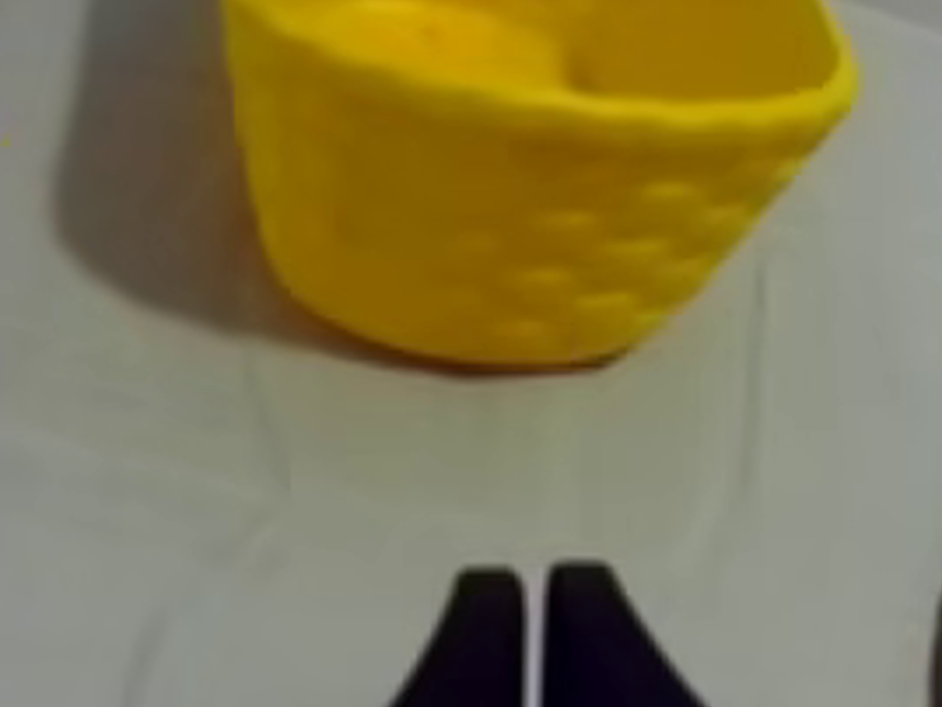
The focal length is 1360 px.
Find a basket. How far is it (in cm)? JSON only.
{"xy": [435, 134], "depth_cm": 35.2}
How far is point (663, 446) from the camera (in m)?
0.44
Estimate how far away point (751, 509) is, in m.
0.43
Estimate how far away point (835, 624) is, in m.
0.40
